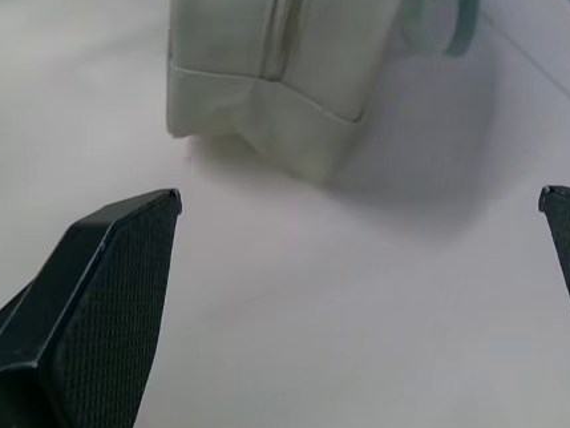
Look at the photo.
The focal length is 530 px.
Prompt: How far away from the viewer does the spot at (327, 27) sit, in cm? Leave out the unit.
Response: 21.6

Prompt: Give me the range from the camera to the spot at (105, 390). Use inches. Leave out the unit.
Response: 2.8

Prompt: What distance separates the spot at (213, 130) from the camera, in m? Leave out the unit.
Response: 0.269

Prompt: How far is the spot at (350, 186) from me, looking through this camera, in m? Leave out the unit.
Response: 0.299

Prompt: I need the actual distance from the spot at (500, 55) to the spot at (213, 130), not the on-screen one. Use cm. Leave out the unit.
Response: 23.6

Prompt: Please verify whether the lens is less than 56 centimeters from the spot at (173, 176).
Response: yes

